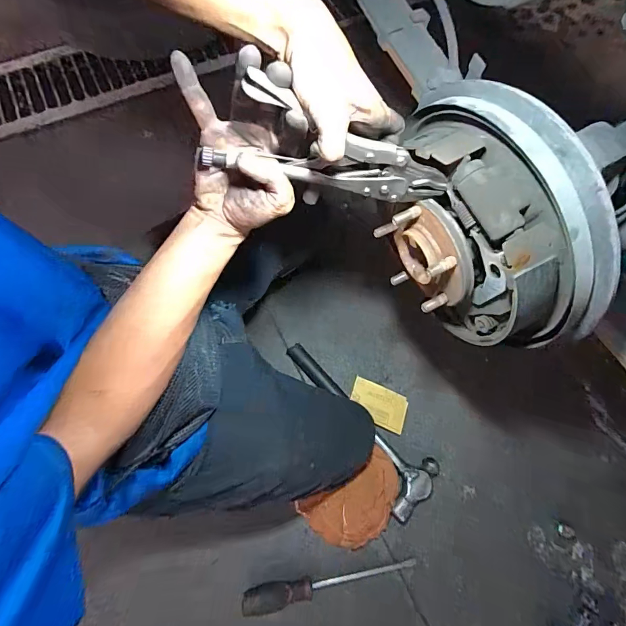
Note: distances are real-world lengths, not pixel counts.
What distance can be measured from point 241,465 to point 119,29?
1.400 metres

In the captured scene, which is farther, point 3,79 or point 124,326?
point 3,79

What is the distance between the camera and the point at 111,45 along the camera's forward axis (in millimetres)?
1241

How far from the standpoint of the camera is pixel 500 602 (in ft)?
2.178

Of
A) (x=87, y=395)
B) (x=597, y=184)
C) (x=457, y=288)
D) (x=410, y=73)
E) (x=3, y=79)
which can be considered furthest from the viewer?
(x=3, y=79)

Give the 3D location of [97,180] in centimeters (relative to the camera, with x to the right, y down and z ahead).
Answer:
(-51.5, -32.3, 93.9)

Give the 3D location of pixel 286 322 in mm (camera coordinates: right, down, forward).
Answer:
(-54, 15, 863)

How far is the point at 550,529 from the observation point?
2.347ft

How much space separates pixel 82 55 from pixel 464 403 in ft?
4.564

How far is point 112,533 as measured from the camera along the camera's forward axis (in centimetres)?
71.0

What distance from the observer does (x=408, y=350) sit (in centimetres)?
82.9

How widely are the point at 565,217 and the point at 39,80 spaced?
4.626 ft

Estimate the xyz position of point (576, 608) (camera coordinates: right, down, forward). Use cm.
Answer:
(42.7, 47.1, 66.4)

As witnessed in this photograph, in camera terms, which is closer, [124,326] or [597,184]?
[597,184]

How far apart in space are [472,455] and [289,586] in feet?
1.283

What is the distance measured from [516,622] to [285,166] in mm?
770

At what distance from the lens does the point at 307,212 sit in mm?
981

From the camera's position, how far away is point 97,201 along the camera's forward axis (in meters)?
0.937

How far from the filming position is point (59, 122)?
3.425 feet

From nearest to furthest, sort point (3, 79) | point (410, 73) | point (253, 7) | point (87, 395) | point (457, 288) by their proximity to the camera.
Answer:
point (253, 7) < point (87, 395) < point (457, 288) < point (410, 73) < point (3, 79)

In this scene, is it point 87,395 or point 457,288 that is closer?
point 87,395

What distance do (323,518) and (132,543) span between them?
0.314 m

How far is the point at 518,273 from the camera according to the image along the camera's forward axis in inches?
13.16
